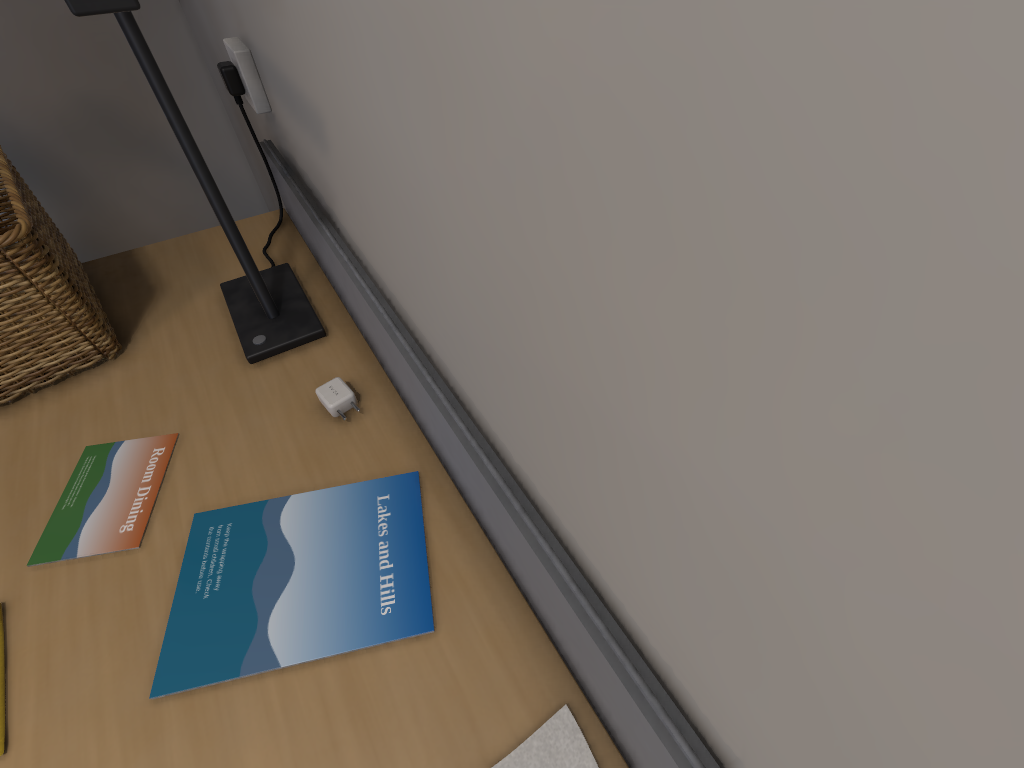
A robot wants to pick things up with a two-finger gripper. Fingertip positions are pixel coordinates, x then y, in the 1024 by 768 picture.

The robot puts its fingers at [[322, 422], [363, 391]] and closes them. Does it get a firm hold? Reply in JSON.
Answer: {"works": true}

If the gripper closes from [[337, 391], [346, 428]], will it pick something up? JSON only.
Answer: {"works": false, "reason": "finger_hits_object"}

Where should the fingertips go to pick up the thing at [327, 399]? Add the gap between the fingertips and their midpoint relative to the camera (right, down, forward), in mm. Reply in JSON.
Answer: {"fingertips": [[321, 417], [360, 392]], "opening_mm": 58, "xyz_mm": [-218, 27, 593]}

